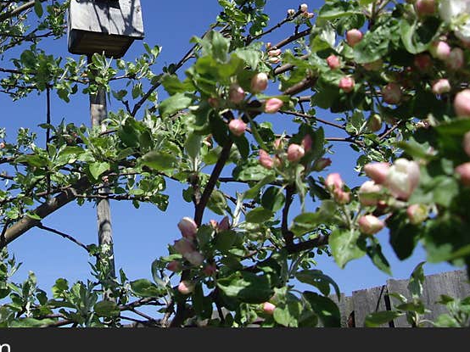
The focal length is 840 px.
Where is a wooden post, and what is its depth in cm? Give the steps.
Pixel: (103, 201)
Endpoints: (89, 57), (108, 277)
Span in the image = √((108 - 89)² + (277 - 57)²) = 221 px
Actual span ≈ 64.3 cm
Depth = focal length × actual span / span in the image = 840 × 64.3 / 221 = 244.4 cm
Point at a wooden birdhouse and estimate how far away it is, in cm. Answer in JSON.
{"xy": [105, 7], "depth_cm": 255.2}
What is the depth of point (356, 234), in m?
1.19
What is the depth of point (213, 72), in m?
1.26
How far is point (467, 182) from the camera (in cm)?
104.5
